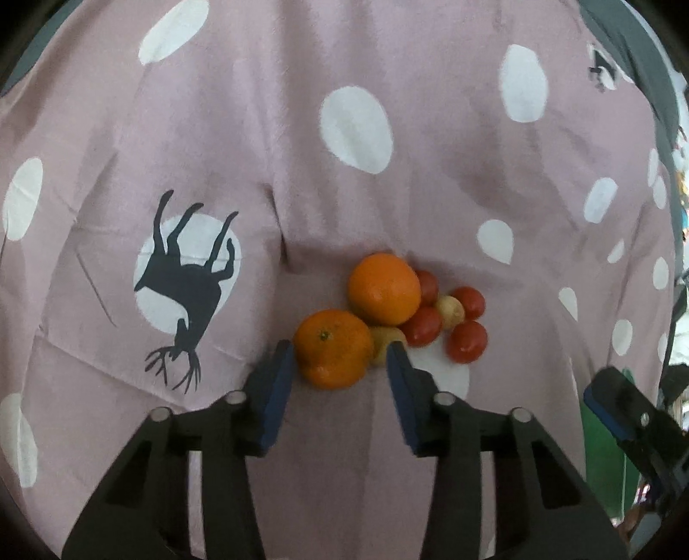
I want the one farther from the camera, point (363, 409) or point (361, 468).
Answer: Point (363, 409).
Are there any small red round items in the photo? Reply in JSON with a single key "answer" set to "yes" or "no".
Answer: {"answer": "yes"}
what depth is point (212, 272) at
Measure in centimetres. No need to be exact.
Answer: 13 centimeters.
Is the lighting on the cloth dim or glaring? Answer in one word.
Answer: dim
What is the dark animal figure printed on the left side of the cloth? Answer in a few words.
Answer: a black deer with antlers
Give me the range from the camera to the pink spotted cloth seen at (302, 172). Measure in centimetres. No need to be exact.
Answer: 14 centimeters.
